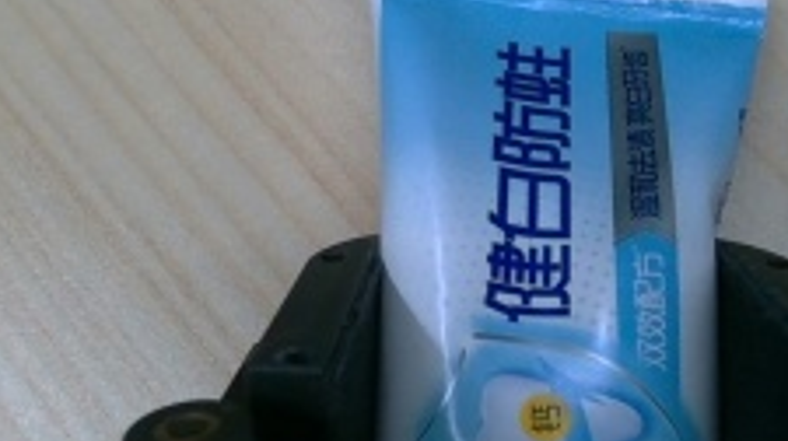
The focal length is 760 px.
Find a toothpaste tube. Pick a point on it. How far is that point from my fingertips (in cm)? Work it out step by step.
Where the fingertips would meet: pixel (531, 285), depth ≈ 11.2 cm
Toothpaste tube: pixel (569, 61), depth ≈ 11.2 cm
Forward = object depth - fingertip depth = 11.2 - 11.2 = 0.0 cm
Right of the fingertips ≈ 0.6 cm
Down from the fingertips ≈ -3.3 cm
Straight-line distance = √(forward² + right² + down²) = √(0.0² + 0.6² + (-3.3)²) = 3.4 cm
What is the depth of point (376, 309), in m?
0.084
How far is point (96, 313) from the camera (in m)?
0.115
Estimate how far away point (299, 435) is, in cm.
7.0
